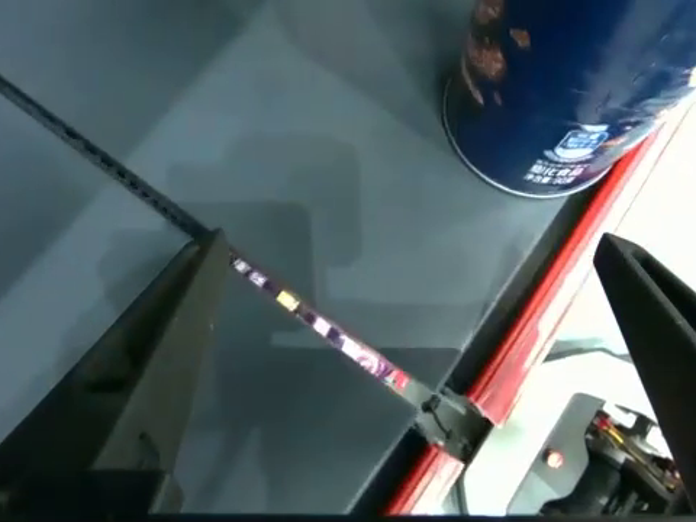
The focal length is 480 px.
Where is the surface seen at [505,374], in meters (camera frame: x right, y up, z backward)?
(0.054, -0.039, -0.159)

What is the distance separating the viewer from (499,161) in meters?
0.16

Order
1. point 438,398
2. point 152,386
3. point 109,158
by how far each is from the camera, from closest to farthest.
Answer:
point 152,386, point 438,398, point 109,158

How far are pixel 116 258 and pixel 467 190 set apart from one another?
128mm

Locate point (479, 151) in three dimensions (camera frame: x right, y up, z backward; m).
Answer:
(0.045, 0.037, -0.162)

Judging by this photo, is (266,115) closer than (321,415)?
No

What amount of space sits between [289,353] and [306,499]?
0.153 ft

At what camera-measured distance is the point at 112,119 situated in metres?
0.19

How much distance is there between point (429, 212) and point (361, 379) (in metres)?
0.06

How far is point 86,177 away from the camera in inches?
7.27

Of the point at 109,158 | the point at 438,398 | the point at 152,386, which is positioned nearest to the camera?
the point at 152,386

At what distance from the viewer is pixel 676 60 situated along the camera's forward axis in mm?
98

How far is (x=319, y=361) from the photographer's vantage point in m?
0.16

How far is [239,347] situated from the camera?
6.52 inches

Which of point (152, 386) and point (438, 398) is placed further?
point (438, 398)

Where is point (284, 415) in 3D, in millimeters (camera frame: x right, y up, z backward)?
(-21, -51, -159)

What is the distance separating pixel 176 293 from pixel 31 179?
12.3 centimetres

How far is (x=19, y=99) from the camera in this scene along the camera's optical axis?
19.4 cm

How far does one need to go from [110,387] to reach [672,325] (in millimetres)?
104

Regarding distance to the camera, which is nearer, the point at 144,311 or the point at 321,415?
the point at 144,311

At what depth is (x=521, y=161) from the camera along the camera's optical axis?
152mm

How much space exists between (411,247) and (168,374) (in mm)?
99

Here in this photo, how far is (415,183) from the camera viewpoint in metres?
0.17
